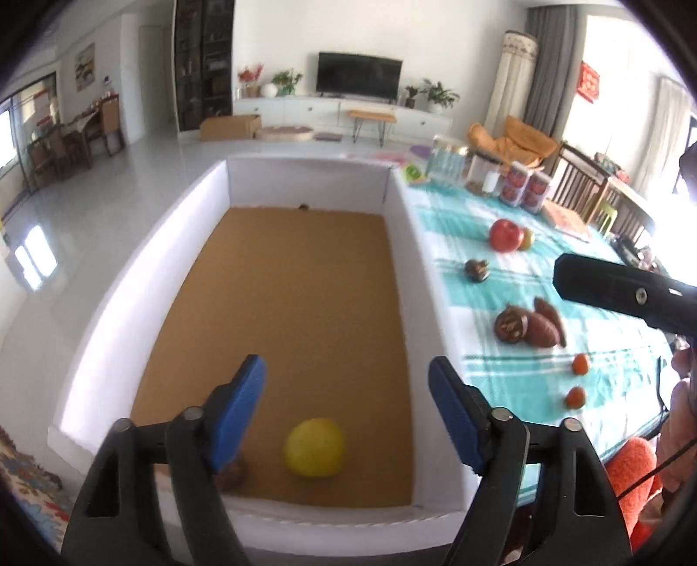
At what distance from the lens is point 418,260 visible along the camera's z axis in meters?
0.26

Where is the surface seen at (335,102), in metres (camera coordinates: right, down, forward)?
(-0.097, -1.894, 2.273)

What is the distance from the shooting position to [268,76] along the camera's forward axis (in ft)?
7.10

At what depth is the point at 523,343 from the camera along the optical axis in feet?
1.02

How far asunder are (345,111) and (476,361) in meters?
2.80

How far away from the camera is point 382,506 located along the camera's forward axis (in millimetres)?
174

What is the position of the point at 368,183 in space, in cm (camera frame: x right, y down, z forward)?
(3.9, -17.6, 43.0)

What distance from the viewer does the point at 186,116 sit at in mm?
2301

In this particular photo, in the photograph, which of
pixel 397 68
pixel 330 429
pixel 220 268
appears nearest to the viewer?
pixel 330 429

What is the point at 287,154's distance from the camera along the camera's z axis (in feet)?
1.32

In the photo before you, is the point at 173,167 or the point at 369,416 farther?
the point at 173,167

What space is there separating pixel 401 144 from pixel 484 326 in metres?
2.72

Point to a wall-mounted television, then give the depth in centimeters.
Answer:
(358, 73), 212.8 centimeters

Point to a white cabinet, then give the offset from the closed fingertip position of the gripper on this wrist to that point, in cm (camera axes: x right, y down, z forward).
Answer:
(340, 111), offset (-4.8, -184.8, 220.8)

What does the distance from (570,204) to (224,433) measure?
9.220 feet

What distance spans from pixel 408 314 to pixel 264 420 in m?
0.19

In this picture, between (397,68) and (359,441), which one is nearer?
(359,441)

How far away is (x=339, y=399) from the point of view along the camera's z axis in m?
0.24

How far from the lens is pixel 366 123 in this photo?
2392mm
